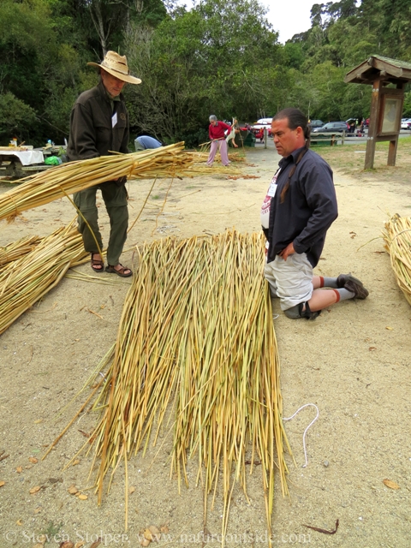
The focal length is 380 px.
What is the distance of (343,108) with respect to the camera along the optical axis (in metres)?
29.2

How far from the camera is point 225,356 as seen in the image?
6.17 feet

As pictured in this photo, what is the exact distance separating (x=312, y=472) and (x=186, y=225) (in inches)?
124

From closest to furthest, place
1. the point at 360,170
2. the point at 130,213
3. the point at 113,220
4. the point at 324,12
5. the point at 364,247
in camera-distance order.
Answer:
the point at 113,220 < the point at 364,247 < the point at 130,213 < the point at 360,170 < the point at 324,12

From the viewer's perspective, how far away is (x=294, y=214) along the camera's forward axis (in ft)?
6.94

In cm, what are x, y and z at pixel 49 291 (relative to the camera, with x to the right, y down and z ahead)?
(-112, 13, 274)

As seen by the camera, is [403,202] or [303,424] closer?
[303,424]

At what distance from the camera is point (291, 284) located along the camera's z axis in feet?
7.58

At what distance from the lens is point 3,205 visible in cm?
191

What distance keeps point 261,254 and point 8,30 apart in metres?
16.2

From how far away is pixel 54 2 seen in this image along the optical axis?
667 inches

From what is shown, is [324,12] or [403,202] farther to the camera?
[324,12]

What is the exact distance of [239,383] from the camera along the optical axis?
5.87ft

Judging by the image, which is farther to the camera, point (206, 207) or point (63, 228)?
point (206, 207)

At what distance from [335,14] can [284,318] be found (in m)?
80.1

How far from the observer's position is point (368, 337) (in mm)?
2189

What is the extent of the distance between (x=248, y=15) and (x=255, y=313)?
14.8 m

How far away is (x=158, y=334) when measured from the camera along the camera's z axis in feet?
6.89

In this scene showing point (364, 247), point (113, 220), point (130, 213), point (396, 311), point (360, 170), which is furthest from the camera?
point (360, 170)

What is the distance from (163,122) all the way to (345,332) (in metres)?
14.0

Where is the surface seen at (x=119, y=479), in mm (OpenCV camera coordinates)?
(-326, 781, 1446)

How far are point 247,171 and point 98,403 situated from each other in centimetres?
768

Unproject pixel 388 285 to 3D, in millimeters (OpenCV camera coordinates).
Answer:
(1307, 83, 2725)
